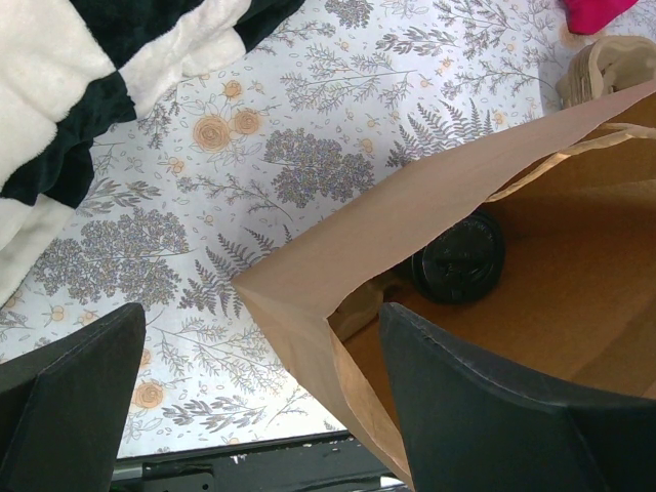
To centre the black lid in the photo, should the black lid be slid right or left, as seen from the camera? left
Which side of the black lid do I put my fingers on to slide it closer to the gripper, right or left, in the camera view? right
